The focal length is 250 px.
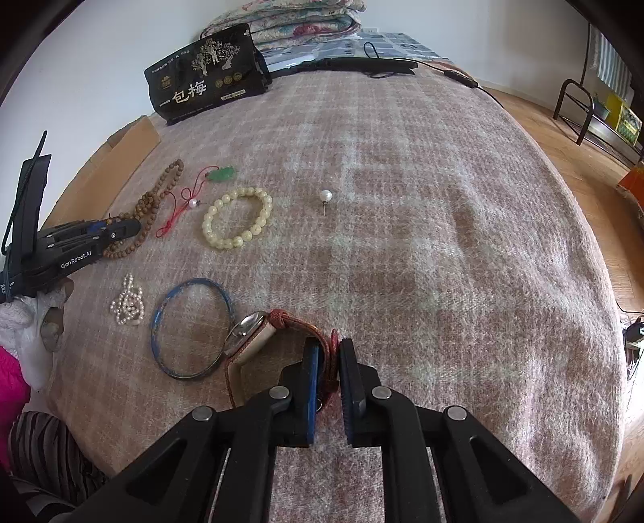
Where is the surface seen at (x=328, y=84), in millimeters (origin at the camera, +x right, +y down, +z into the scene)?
(7, -311, 304)

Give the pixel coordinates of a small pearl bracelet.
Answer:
(128, 302)

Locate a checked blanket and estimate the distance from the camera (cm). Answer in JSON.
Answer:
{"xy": [442, 241], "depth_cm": 14.3}

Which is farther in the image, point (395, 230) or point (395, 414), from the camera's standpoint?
point (395, 230)

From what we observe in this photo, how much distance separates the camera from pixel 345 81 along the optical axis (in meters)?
0.303

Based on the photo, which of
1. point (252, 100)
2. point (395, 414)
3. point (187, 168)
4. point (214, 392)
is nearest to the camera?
point (395, 414)

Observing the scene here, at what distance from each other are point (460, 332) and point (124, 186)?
447mm

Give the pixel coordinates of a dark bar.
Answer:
(362,62)

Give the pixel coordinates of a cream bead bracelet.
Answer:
(238, 217)

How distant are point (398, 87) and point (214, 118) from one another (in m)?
0.288

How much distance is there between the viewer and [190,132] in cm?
29.8

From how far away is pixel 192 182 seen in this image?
0.218m

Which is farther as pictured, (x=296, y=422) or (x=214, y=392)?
(x=214, y=392)

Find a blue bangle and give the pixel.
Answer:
(188,326)

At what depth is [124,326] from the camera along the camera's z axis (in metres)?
0.153

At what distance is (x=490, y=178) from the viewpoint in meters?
0.163

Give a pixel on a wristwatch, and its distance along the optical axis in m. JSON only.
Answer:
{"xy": [250, 334], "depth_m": 0.119}

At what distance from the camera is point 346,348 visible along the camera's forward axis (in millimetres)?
104

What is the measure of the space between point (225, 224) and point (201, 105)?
0.361m

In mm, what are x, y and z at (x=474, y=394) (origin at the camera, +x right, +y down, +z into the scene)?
(77, 59, 100)

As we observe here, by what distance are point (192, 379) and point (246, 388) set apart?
0.128 feet

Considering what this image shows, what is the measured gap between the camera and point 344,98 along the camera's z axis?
262mm

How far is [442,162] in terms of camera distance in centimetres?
17.6
